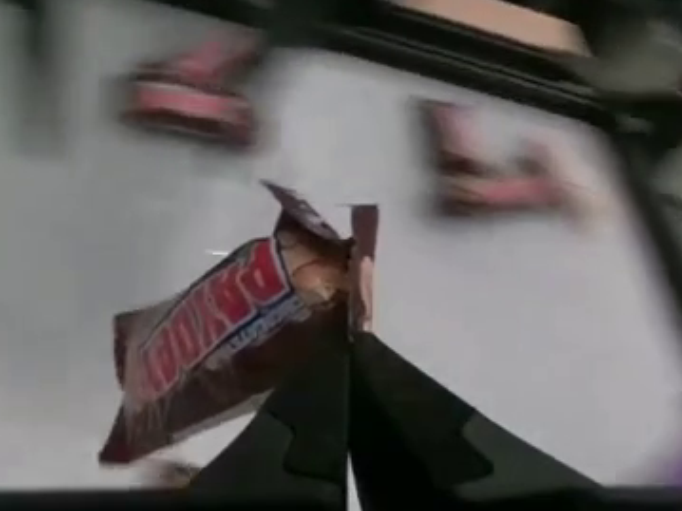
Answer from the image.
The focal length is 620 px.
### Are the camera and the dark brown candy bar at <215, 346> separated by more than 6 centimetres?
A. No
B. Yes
B. Yes

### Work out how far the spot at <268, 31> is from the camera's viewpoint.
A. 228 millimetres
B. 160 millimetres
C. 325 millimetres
A. 228 millimetres

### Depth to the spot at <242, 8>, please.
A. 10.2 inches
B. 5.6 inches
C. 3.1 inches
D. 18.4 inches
D. 18.4 inches

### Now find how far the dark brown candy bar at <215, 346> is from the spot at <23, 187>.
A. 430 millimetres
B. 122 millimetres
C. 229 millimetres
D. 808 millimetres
C. 229 millimetres

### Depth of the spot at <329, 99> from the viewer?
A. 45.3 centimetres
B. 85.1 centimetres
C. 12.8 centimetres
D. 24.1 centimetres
A. 45.3 centimetres

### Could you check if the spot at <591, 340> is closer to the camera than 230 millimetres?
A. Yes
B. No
B. No

